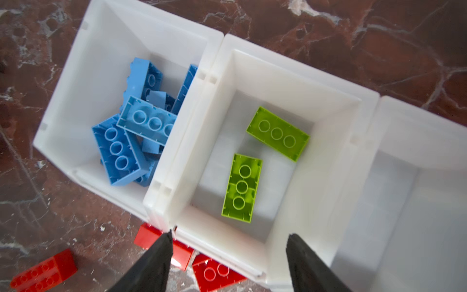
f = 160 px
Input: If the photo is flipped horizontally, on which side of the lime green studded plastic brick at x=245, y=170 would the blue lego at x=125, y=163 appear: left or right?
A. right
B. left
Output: A.
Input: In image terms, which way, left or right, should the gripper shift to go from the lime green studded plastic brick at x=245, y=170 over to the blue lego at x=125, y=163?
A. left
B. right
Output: A.
